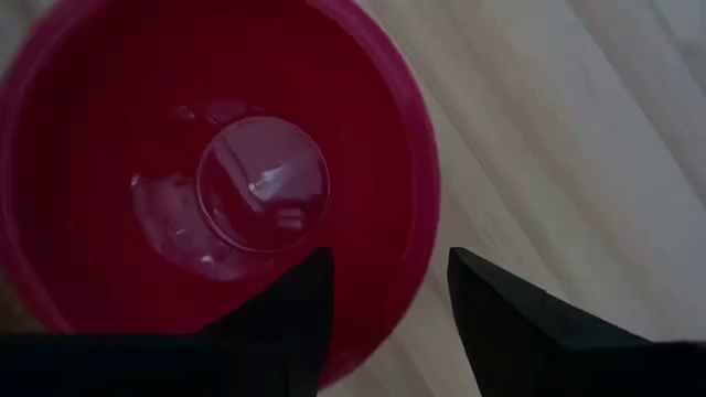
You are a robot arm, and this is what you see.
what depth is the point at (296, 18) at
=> The camera is 9.6 cm from the point at (296, 18).
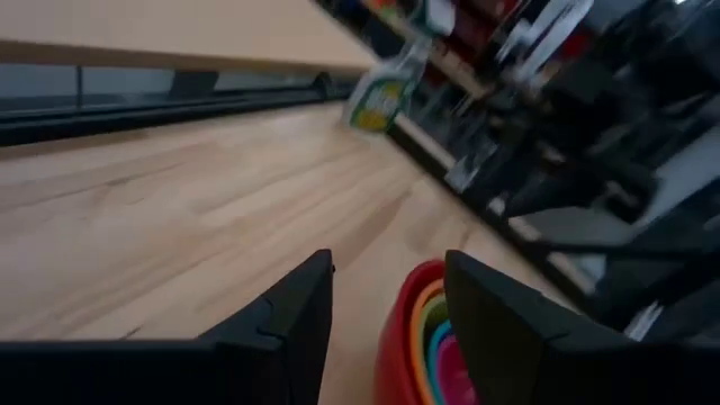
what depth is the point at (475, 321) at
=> The camera is 8.5 cm from the point at (475, 321).
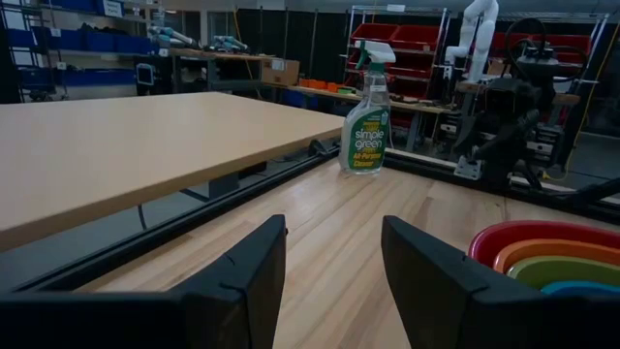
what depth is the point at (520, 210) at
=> The camera is 60.2 cm from the point at (520, 210).
